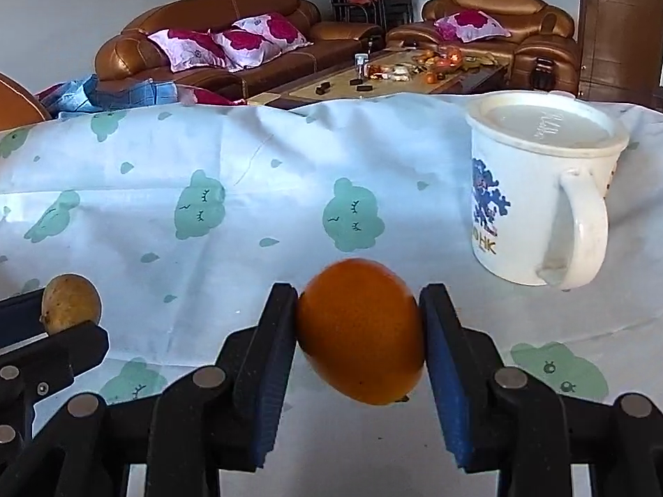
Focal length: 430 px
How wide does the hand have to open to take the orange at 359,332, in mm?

31 mm

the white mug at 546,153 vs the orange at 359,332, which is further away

the white mug

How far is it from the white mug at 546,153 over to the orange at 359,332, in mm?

140 mm

